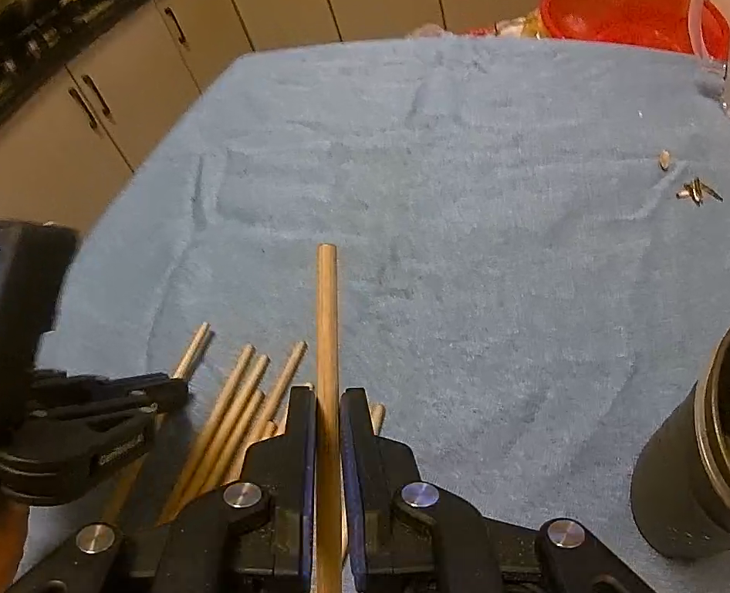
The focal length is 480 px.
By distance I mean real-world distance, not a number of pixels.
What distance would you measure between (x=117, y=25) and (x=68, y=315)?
1.05 meters

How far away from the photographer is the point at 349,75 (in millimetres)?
470

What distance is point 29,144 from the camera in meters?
0.82

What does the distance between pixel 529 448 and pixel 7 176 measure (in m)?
1.07

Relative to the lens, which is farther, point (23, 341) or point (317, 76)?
point (317, 76)

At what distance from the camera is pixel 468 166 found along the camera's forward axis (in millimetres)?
343

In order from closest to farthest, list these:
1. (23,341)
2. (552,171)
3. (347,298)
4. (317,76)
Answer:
(23,341) < (347,298) < (552,171) < (317,76)

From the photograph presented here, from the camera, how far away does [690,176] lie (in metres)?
0.29

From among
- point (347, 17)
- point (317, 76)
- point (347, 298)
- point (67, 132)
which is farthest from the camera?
point (347, 17)

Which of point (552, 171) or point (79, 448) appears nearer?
point (79, 448)

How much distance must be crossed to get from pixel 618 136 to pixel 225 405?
0.35 m

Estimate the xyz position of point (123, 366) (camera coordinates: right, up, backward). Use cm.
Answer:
(-16.7, -5.1, -29.7)

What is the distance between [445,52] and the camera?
463 mm

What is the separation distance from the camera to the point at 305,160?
39.0cm

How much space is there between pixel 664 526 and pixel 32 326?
257 millimetres

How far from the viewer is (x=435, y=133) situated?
0.38 metres

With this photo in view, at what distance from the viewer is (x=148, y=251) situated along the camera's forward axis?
36.4cm

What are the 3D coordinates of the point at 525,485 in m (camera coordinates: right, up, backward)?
(0.078, -0.090, -0.205)

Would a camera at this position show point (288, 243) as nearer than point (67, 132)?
Yes

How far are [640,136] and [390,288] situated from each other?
25.0cm

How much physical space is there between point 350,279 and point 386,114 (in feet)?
0.62

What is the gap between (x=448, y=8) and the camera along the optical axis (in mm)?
1260

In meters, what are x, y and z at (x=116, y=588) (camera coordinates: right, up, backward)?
(-0.037, -0.047, -0.056)
